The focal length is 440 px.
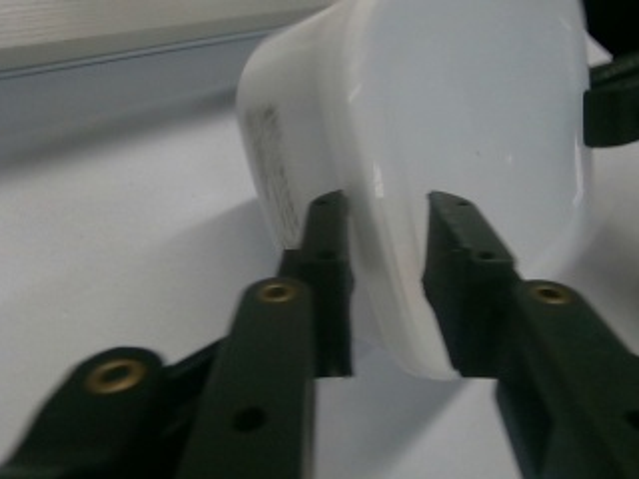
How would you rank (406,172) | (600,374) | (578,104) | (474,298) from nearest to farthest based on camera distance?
(600,374) < (474,298) < (406,172) < (578,104)

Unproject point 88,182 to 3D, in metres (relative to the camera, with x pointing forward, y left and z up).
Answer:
(0.170, 0.086, 0.021)

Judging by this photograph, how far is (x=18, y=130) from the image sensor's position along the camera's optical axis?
0.562 feet

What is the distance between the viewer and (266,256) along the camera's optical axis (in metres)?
0.178

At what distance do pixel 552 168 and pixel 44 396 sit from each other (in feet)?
0.600

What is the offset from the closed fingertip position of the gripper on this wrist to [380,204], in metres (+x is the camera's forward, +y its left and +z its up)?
(-0.004, 0.005, 0.011)

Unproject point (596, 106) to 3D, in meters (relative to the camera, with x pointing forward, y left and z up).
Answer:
(0.150, -0.102, 0.049)

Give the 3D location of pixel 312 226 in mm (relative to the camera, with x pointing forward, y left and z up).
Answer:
(93, 1, 3)

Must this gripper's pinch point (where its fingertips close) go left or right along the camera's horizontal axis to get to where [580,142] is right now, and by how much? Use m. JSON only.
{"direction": "right", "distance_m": 0.082}

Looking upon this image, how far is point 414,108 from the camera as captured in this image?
0.112 m

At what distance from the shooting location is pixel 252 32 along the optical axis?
0.239 meters

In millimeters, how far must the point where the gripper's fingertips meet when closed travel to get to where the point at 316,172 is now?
30

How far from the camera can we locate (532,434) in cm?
6.1

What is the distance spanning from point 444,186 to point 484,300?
5.5cm

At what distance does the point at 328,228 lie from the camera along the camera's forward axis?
92mm

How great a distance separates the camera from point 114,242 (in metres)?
0.161

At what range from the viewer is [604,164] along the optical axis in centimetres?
31.4

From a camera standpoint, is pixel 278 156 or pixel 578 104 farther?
pixel 578 104

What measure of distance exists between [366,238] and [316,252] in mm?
30

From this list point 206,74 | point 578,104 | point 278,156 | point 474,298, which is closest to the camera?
point 474,298

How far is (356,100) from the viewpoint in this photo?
0.102 m

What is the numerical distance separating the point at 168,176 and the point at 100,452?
0.146 metres

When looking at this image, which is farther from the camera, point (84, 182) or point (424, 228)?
point (84, 182)

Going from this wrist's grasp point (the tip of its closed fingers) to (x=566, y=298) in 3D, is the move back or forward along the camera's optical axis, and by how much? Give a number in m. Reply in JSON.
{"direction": "back", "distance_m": 0.043}

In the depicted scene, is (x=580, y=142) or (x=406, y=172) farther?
(x=580, y=142)

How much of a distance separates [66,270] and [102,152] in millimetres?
52

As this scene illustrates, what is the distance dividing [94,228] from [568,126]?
0.178 metres
